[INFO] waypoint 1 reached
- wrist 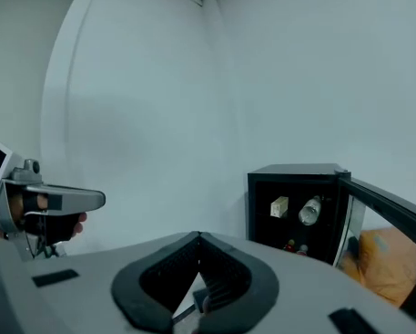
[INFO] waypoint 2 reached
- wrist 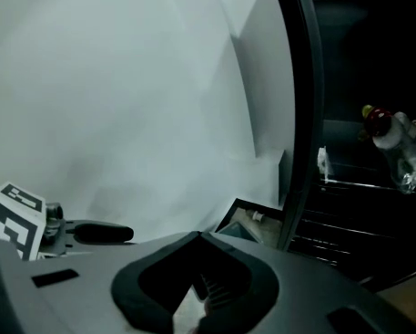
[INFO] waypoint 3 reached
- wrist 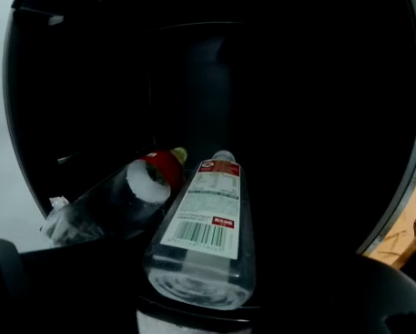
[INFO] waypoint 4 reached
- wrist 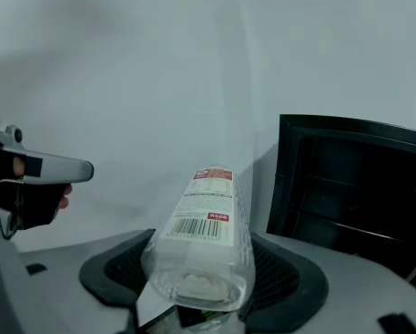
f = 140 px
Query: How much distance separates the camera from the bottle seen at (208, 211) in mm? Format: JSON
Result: {"result_mm": 83}
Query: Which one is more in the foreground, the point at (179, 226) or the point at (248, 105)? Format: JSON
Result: {"result": "point at (179, 226)"}
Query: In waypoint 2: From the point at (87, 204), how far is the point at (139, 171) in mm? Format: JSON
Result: {"result_mm": 156}
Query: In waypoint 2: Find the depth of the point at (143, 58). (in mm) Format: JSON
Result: {"result_mm": 294}
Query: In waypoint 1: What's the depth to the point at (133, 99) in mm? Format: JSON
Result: {"result_mm": 547}
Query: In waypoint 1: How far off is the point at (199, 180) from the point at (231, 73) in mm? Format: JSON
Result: {"result_mm": 819}
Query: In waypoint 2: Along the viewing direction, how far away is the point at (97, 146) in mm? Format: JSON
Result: {"result_mm": 255}
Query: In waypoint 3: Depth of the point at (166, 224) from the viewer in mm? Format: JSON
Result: {"result_mm": 89}
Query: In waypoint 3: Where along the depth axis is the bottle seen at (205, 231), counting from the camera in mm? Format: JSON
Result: {"result_mm": 80}
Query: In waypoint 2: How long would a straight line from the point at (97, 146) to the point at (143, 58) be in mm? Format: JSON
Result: {"result_mm": 265}
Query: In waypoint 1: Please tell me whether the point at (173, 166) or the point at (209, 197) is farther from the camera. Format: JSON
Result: {"result": "point at (209, 197)"}
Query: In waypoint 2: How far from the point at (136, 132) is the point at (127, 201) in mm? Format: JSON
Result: {"result_mm": 185}
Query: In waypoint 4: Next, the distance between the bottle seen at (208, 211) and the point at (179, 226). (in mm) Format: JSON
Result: {"result_mm": 20}
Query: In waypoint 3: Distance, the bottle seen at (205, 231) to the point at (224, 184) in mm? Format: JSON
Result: {"result_mm": 45}
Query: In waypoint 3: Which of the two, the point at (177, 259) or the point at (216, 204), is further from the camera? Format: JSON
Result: {"result": "point at (216, 204)"}
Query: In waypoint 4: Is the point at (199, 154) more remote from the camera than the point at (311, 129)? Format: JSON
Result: {"result": true}
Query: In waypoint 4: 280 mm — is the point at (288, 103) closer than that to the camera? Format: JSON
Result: {"result": false}
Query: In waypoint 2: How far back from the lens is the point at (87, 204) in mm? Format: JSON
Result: {"result_mm": 243}
